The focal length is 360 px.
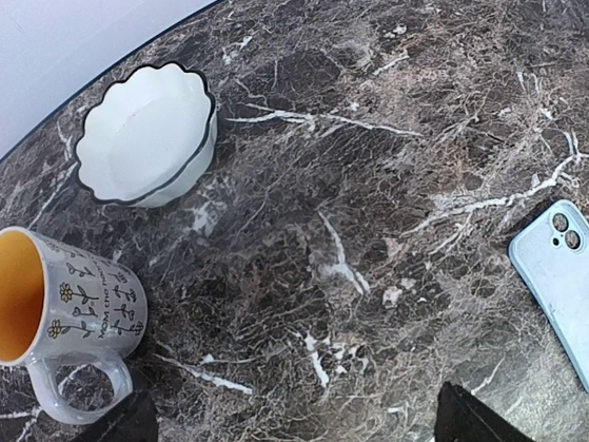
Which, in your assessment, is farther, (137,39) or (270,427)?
(137,39)

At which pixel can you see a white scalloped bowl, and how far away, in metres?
(148, 135), 0.315 metres

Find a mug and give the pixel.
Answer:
(60, 309)

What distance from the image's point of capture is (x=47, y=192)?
0.334 meters

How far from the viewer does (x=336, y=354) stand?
24.3 cm

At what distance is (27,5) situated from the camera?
0.265m

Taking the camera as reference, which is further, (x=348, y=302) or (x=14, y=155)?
(x=14, y=155)

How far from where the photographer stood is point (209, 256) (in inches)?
11.03

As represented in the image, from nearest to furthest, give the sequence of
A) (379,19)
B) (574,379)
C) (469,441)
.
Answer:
(469,441) → (574,379) → (379,19)

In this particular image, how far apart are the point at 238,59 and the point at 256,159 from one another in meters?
0.120

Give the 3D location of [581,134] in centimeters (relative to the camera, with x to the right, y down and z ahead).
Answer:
(26.6, -8.0, 25.6)

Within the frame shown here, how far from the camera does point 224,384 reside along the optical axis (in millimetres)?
248

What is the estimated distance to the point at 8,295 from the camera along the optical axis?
197 millimetres

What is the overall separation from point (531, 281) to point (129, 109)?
15.19 inches

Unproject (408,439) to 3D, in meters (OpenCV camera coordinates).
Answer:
(0.081, 0.154, 0.215)

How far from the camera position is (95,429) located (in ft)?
0.215

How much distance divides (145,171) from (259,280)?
143mm

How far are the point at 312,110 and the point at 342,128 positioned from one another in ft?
0.107

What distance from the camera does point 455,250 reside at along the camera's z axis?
25.0 cm
